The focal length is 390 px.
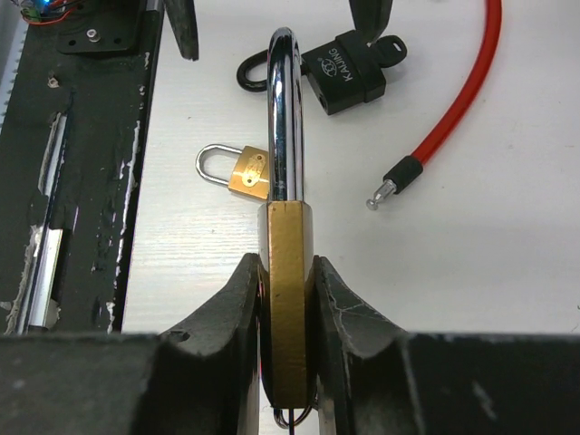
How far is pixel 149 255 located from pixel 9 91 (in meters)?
0.200

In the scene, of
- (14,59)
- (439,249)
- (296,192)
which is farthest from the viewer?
(14,59)

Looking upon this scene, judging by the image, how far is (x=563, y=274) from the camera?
0.259 metres

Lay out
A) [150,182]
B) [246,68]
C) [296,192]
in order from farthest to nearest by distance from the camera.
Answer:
1. [246,68]
2. [150,182]
3. [296,192]

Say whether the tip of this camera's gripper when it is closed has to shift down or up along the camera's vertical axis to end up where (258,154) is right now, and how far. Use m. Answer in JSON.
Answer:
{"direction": "up", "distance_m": 0.064}

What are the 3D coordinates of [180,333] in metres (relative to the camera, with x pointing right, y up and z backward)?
(-0.021, -0.023, -0.077)

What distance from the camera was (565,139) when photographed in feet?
0.954

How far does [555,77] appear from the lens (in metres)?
0.309

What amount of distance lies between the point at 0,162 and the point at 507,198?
1.272ft

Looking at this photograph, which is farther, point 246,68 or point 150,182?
point 246,68

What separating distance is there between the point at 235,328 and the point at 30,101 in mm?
343

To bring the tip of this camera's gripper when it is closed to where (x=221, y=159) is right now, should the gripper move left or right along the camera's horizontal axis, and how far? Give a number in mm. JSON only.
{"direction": "left", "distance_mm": 53}

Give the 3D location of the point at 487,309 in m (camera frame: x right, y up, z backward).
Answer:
(0.130, -0.061, -0.255)

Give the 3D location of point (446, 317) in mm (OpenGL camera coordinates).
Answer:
(103, -66, -255)

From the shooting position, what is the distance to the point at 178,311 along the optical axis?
0.268 metres

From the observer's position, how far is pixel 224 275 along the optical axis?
27.4 cm

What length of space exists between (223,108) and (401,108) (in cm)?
14.3

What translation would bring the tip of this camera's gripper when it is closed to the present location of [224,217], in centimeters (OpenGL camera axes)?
(-4.8, 1.8, -13.8)

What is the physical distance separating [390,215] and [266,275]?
0.196 meters

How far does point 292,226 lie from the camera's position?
100 millimetres

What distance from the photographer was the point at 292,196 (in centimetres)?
10.5

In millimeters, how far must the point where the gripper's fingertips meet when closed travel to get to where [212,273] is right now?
138

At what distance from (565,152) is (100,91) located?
37.1 centimetres

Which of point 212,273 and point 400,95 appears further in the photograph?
point 400,95

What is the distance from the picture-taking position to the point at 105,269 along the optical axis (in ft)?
0.917

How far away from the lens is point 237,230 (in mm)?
284
